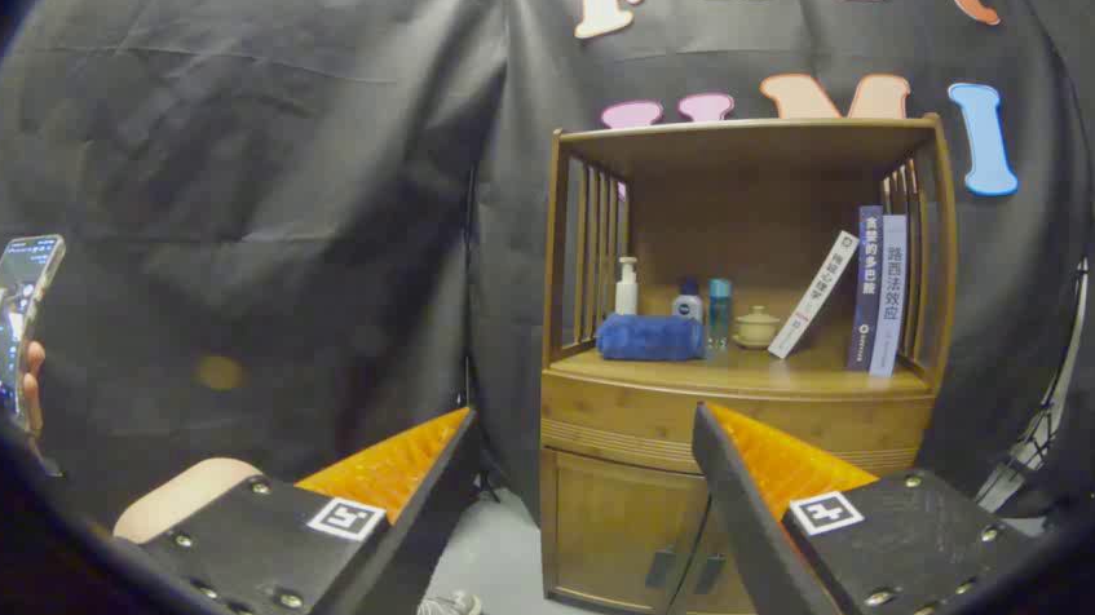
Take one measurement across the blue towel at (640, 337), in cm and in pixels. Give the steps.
True span ≈ 16.6 cm
Opposite edges: (597, 336), (702, 339)
Apparent span = √((702 - 597)² + (339 - 336)²) = 105 px
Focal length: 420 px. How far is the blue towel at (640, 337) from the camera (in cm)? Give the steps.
Depth = focal length · true span / apparent span = 420 · 16.6 / 105 = 66.4 cm
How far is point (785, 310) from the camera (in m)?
0.786
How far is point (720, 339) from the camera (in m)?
0.758
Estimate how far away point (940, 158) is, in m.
0.411
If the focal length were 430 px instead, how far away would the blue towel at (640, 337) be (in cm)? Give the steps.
Depth = focal length · true span / apparent span = 430 · 16.6 / 105 = 68.0 cm
